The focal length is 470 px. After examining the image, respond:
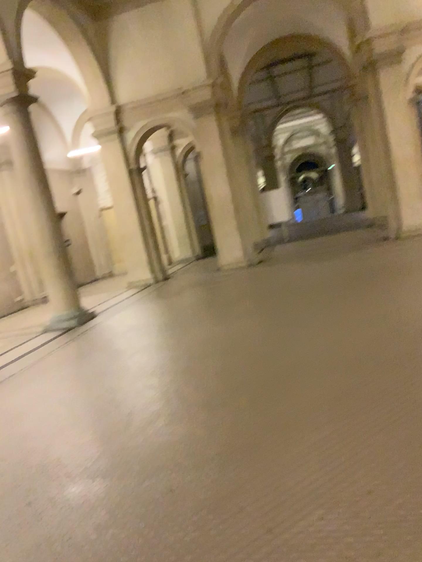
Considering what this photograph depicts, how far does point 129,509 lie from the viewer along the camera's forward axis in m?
2.54

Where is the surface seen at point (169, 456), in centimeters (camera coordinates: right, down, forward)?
(-26, 118, 303)

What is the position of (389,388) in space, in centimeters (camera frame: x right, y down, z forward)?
(129, 82, 336)

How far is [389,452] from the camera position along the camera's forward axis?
102 inches

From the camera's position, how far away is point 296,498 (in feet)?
7.65

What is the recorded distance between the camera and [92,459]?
3.22m

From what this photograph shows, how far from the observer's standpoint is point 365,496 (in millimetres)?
2244

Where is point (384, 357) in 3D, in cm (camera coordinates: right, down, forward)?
(147, 70, 394)

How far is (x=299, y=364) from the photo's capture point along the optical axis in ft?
13.8

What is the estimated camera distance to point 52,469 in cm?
319

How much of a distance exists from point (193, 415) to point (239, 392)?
458 mm

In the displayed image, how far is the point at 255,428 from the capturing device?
3.18 metres

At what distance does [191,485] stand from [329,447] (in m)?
0.83

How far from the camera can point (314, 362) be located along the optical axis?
13.7 feet

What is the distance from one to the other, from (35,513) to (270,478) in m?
1.37
